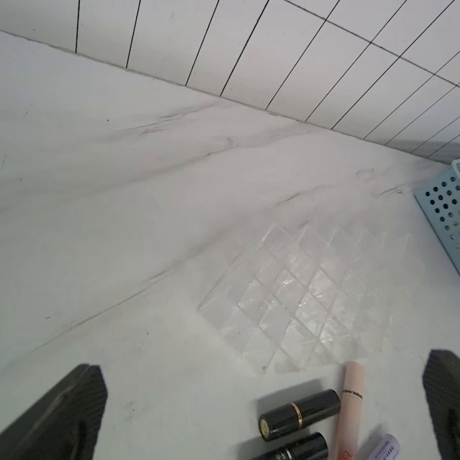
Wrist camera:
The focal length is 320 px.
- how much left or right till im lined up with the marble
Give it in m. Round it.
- 0.18 m to the left.
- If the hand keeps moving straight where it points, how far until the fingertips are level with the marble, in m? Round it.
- 0.17 m.
